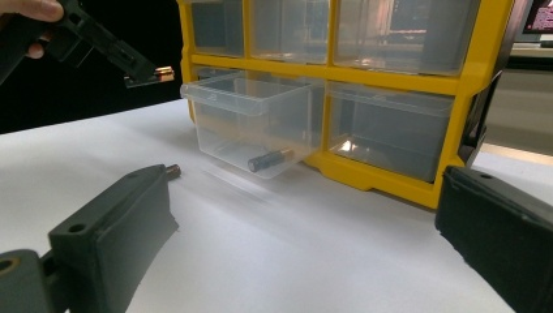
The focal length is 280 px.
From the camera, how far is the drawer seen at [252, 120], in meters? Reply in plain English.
From where the picture was taken, the drawer seen at [252, 120] is about 0.254 m away.

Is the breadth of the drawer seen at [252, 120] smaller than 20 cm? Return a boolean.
True

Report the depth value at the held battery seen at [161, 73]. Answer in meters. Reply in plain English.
Looking through the camera, the held battery seen at [161, 73] is about 0.298 m away.

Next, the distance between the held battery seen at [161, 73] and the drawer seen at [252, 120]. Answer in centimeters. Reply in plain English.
Measured in 3D, the distance from the held battery seen at [161, 73] to the drawer seen at [252, 120] is 12.3 cm.

